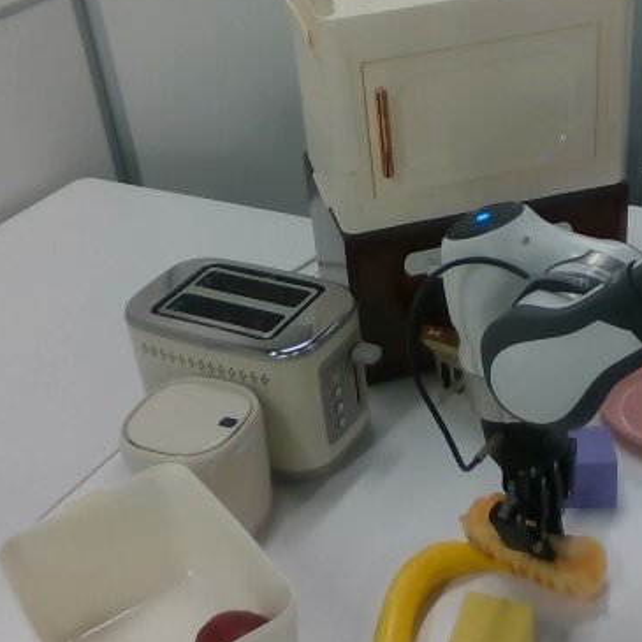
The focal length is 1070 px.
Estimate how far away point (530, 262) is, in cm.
85.1
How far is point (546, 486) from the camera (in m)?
0.971
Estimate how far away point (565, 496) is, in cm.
102.7
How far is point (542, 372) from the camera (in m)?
0.756
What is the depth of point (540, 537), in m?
0.989
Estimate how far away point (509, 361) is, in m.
0.769
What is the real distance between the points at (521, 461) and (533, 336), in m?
0.215
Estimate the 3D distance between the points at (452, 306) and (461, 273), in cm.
3.9
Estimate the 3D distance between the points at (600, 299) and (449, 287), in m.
0.185
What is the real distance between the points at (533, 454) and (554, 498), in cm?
9.2
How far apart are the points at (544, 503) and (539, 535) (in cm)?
3.4
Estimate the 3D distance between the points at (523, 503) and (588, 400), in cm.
23.6
